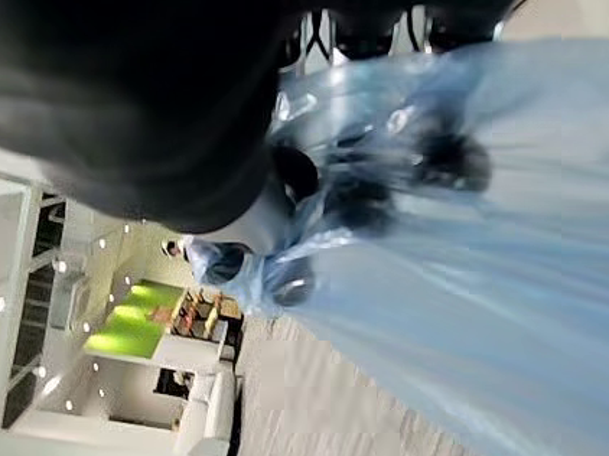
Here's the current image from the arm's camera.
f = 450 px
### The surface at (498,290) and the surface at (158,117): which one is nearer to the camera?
the surface at (158,117)

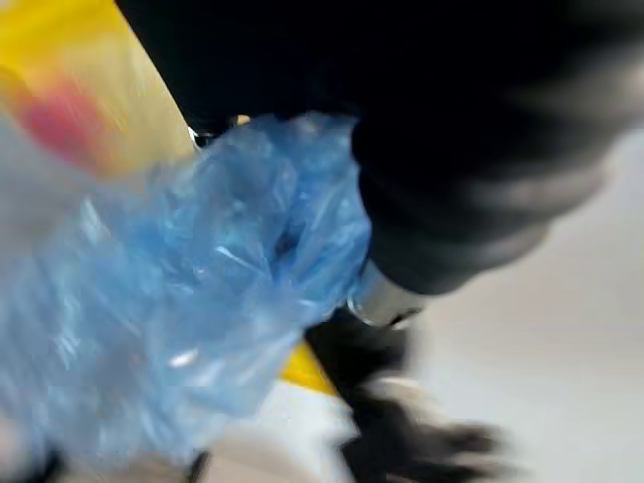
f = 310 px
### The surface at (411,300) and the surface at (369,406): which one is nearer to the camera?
the surface at (411,300)

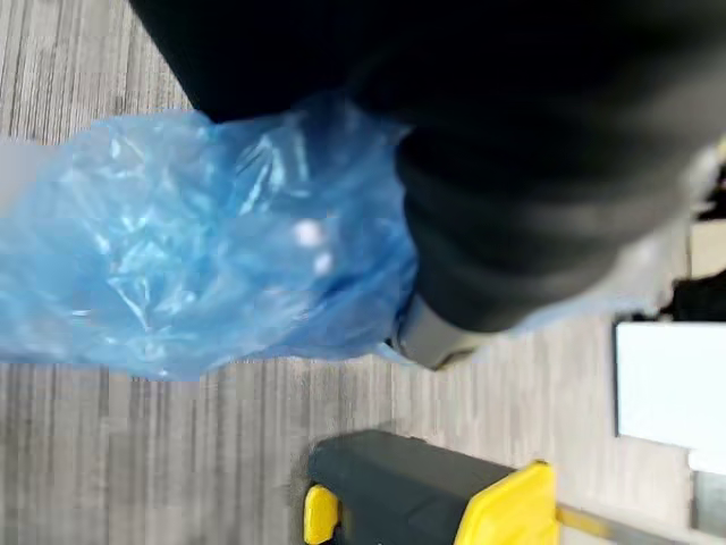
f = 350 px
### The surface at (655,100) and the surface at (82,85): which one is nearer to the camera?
the surface at (655,100)

